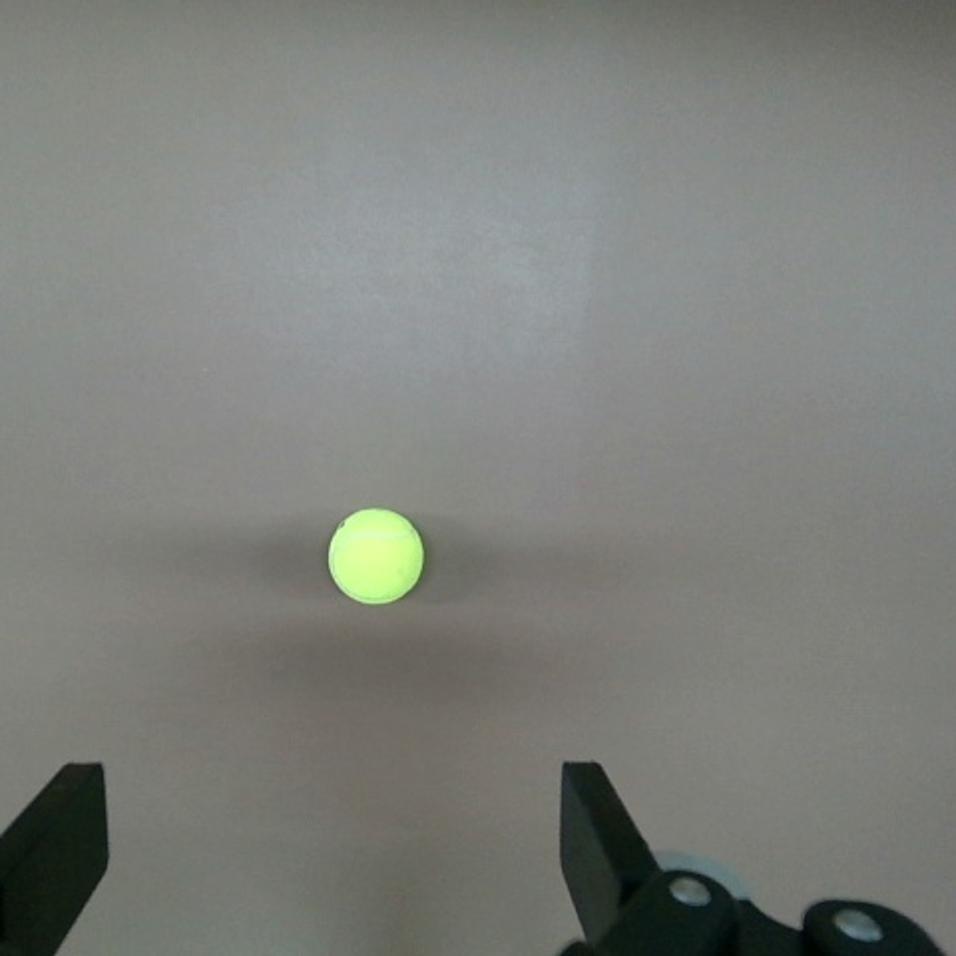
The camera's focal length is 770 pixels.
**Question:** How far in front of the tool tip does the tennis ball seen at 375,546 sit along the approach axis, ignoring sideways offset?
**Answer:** About 283 mm, forward only.

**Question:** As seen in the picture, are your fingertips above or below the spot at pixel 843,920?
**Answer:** The fingertips appear above the spot at pixel 843,920 in the picture.

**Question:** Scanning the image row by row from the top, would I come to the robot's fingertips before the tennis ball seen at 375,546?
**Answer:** No.

